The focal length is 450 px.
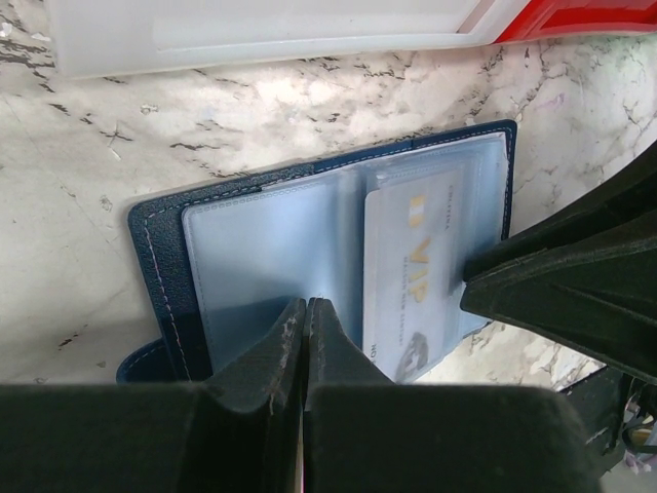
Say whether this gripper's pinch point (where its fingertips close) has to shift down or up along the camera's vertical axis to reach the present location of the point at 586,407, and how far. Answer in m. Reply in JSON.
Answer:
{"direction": "down", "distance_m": 0.109}

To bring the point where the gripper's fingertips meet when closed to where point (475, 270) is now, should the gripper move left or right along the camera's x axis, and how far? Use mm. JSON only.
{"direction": "right", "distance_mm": 70}

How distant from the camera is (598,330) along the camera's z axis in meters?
0.169

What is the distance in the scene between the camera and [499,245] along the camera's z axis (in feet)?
0.616

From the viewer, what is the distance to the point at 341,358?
0.297ft

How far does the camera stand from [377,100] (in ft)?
0.515

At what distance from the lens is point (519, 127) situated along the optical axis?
209mm

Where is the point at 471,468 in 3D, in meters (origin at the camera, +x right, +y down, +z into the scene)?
(0.010, 0.015, 0.030)

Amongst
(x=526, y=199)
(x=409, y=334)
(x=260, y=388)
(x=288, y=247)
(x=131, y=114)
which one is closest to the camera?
(x=260, y=388)

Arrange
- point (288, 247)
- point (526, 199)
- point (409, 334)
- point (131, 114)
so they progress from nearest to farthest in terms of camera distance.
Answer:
point (131, 114) < point (288, 247) < point (409, 334) < point (526, 199)

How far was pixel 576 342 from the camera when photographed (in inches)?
6.67

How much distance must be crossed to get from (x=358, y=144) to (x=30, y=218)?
3.97 inches

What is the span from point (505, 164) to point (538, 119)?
40 millimetres

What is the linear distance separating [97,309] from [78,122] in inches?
1.92

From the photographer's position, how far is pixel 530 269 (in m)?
0.164

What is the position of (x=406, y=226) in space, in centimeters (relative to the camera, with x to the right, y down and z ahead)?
(2.9, -0.8, 16.8)

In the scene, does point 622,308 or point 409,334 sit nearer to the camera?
point 622,308

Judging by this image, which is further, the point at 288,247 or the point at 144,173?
the point at 288,247

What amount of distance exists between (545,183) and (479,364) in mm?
103

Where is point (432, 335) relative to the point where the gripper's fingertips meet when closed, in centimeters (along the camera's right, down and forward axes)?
(5.1, 1.8, 4.4)

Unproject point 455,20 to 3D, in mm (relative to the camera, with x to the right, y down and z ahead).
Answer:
(35, -63, 123)

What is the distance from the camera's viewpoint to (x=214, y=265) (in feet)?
0.433

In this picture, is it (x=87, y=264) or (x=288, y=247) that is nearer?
(x=87, y=264)

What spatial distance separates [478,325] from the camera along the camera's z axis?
0.220 metres

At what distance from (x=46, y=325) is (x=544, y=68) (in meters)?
0.224

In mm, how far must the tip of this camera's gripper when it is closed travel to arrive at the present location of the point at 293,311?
23
